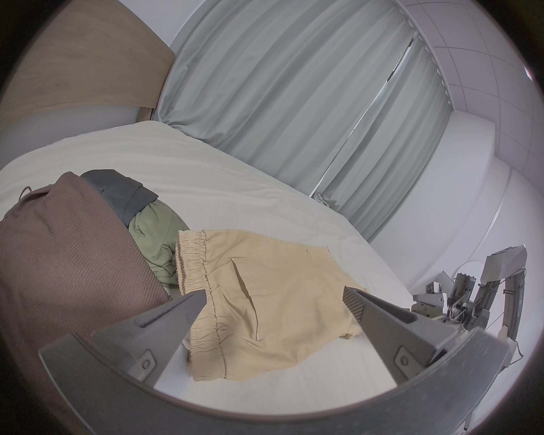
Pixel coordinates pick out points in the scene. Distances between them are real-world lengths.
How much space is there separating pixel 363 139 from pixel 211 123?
128.1cm

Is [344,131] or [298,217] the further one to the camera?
[344,131]

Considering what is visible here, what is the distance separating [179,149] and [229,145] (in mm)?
511

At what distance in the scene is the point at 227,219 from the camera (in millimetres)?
350

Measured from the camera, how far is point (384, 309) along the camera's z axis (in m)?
0.053

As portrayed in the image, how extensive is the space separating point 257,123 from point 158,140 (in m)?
0.670

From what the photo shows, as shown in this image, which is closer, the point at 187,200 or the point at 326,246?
the point at 187,200

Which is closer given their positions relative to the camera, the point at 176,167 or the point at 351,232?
the point at 176,167

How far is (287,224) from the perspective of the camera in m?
0.521

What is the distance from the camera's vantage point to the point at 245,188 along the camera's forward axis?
0.589 m

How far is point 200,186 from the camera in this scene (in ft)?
1.292

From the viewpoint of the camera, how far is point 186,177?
38.9cm

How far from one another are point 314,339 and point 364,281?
41.8 centimetres

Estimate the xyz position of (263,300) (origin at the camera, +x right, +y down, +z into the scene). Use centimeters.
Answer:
(-1.1, 10.4, 16.9)

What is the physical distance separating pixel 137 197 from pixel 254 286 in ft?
0.741

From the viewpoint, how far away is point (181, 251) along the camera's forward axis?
14.0 centimetres

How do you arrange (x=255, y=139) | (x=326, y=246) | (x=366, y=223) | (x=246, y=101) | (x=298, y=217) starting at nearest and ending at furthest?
(x=326, y=246)
(x=298, y=217)
(x=246, y=101)
(x=255, y=139)
(x=366, y=223)

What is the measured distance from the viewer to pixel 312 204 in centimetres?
112.1

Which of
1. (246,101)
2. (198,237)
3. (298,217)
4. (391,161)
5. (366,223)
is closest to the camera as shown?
(198,237)

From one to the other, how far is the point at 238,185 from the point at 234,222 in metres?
0.267

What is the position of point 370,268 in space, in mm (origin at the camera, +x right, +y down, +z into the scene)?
(503, 257, 644)

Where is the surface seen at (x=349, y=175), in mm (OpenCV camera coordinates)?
(743, -405, 1279)

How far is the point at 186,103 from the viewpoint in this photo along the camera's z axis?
72.7 cm
